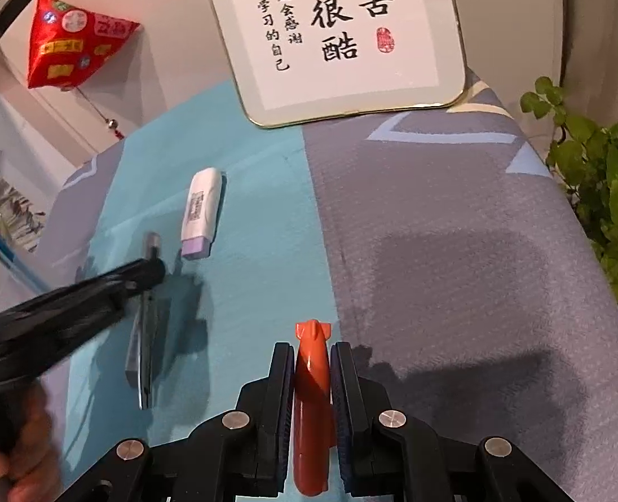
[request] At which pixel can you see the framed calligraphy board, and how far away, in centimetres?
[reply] 330,1, 21 cm
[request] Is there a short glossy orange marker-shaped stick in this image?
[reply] Yes.
